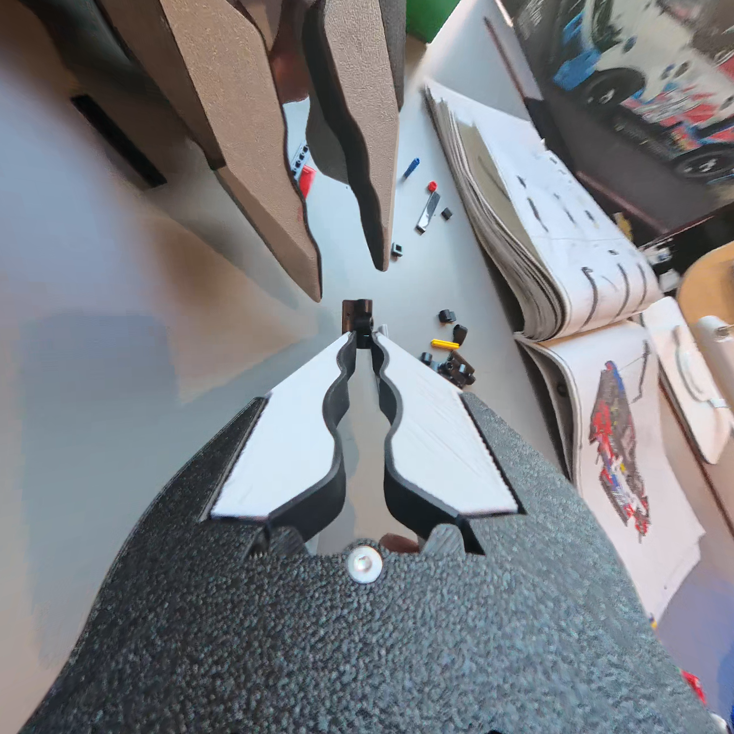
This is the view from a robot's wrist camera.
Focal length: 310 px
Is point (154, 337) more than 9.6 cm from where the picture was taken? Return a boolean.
True

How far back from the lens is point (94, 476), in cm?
11.5 cm.

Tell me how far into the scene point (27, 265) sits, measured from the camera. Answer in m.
That's 0.121 m.

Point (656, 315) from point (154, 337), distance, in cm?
60.2 cm

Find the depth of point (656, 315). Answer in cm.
The depth is 44.6 cm.

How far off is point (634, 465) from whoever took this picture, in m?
Maybe 0.306 m.

